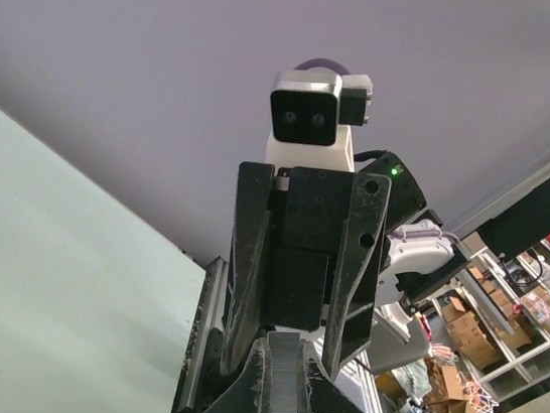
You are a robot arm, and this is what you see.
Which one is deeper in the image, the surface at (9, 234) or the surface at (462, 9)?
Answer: The surface at (462, 9), by depth.
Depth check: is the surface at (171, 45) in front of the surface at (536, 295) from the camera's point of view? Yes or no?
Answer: yes
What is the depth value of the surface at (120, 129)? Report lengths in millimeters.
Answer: 780 millimeters from the camera.
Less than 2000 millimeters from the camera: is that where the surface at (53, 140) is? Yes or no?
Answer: yes
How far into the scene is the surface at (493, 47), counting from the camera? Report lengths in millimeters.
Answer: That's 704 millimeters.
